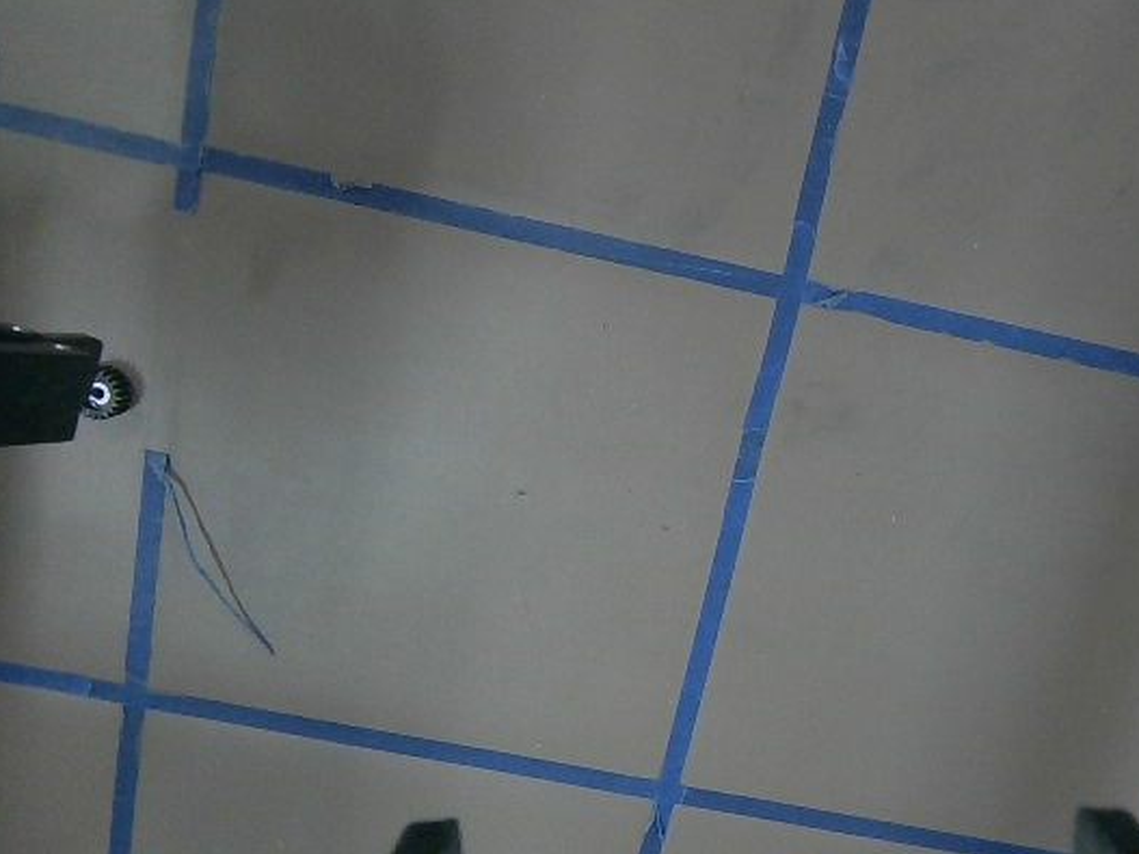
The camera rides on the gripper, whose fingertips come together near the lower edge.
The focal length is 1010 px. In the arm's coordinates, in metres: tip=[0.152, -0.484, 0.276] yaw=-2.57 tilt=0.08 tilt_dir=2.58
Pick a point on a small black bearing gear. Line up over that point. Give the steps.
Small black bearing gear: at (109, 394)
Spot straight below the gripper: (693, 491)
Offset right in the picture ≈ -0.239 m
Offset up in the picture ≈ 0.049 m
Picture right, in the arm's axes = (cos(yaw), sin(yaw)) = (cos(-2.57), sin(-2.57)) = (-0.841, -0.541)
Picture up, in the arm's axes = (-sin(yaw), cos(yaw)) = (0.541, -0.841)
Move = offset right · picture right + offset up · picture up = -0.239 · (-0.841, -0.541) + 0.049 · (0.541, -0.841) = (0.228, 0.088) m
Target = tip + move = (0.152, -0.484) + (0.228, 0.088) = (0.380, -0.396) m
Distance to move = √(0.228² + 0.088²) = 0.244 m
Already lined up (within 0.02 m)? 0.244 ≥ 0.02, so no
